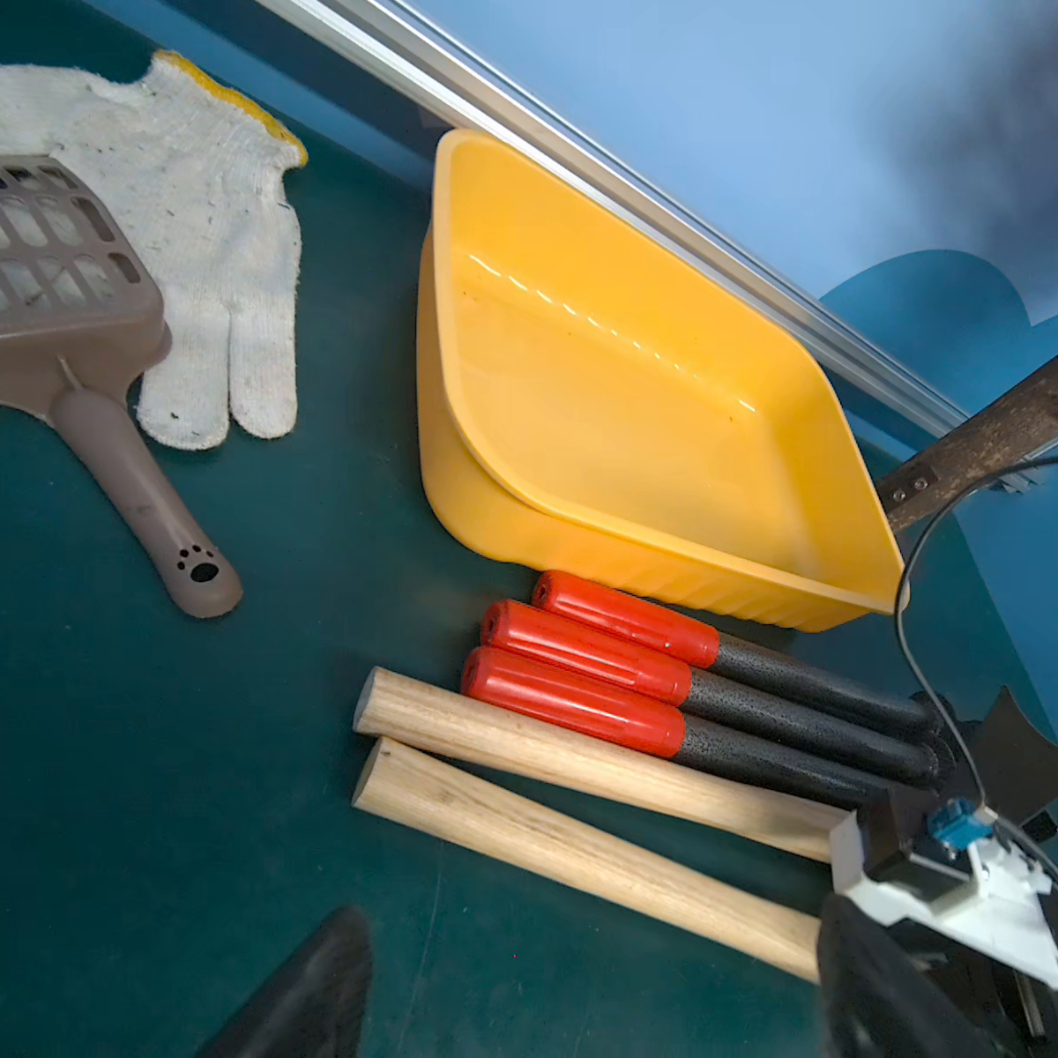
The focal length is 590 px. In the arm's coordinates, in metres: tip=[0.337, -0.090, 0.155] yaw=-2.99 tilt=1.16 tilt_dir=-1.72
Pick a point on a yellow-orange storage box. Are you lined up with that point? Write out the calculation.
Yellow-orange storage box: pixel (581, 540)
Spot straight below the gripper: (343, 959)
Gap right in the picture ≈ 0.057 m
Gap up in the picture ≈ 0.151 m
Picture right, in the arm's axes = (cos(yaw), sin(yaw)) = (cos(-2.99), sin(-2.99)) = (-0.989, -0.151)
Picture up, in the arm's axes = (-sin(yaw), cos(yaw)) = (0.151, -0.989)
Move = gap right · picture right + gap up · picture up = 0.057 · (-0.989, -0.151) + 0.151 · (0.151, -0.989) = (-0.034, -0.158) m
Target = tip + move = (0.337, -0.090) + (-0.034, -0.158) = (0.303, -0.248) m
Length of the move = √((-0.034)² + (-0.158)²) = 0.162 m
Lined up (within 0.02 m)? 0.162 ≥ 0.02, so no
